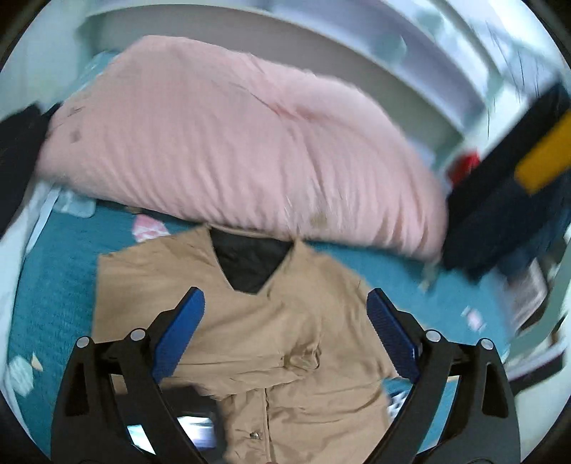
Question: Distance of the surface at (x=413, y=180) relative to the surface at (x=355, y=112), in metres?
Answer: 0.180

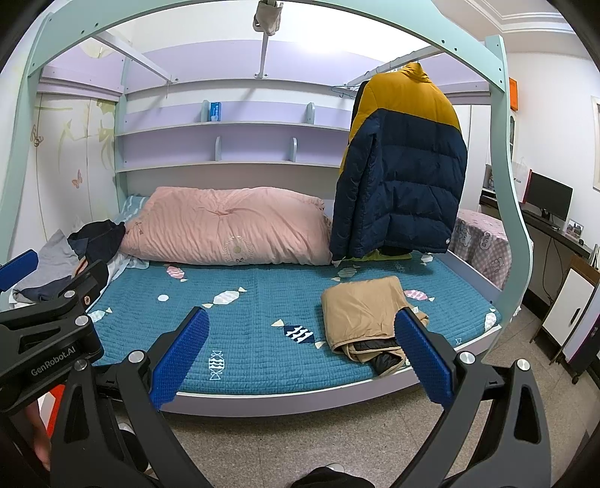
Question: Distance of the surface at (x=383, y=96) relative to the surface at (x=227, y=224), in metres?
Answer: 0.774

